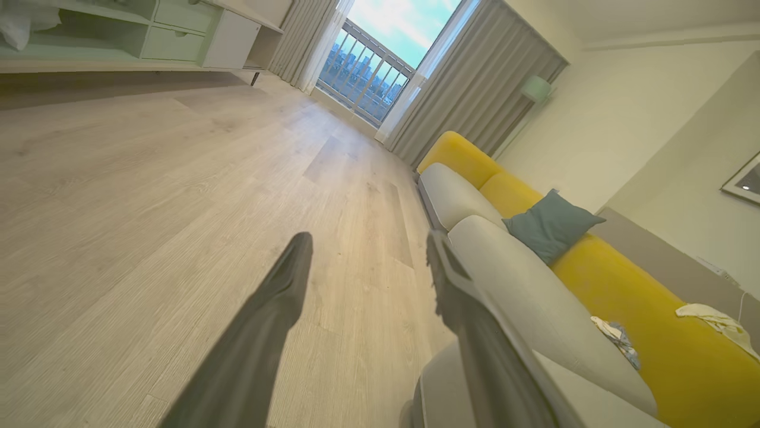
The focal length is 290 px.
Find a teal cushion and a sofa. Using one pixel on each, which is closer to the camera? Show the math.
Teal cushion: pixel (550, 223), depth ≈ 183.1 cm
Sofa: pixel (600, 285), depth ≈ 146.1 cm
Depths: 146.1 < 183.1
Closer: sofa
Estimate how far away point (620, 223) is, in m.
1.792
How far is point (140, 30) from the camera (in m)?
1.033
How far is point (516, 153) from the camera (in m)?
3.417
